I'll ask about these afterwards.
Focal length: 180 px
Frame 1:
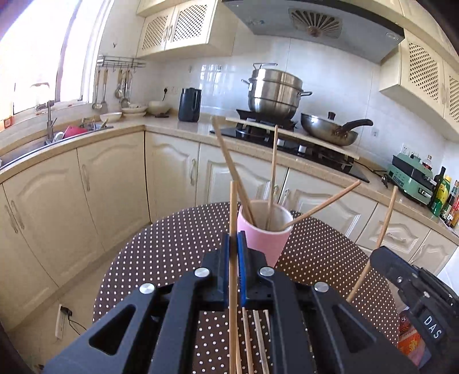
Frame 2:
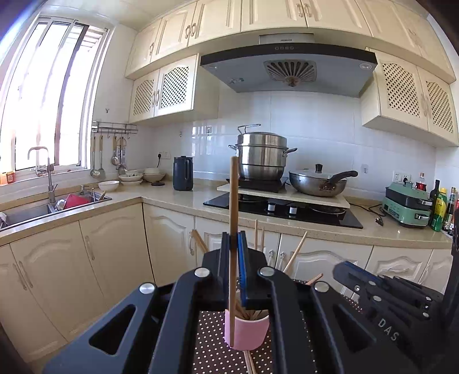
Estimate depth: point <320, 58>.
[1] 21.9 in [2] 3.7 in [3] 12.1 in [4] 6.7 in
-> 1
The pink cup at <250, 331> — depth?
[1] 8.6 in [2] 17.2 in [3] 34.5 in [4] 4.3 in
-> 1
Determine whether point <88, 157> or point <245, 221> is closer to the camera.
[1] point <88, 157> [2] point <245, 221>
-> 2
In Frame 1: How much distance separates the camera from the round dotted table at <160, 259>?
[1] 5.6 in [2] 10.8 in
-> 2
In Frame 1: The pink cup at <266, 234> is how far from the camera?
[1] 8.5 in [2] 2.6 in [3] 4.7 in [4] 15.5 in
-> 1
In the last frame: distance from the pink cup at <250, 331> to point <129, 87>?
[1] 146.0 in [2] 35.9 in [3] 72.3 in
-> 3
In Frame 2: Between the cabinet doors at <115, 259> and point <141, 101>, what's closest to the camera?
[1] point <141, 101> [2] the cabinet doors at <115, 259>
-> 2
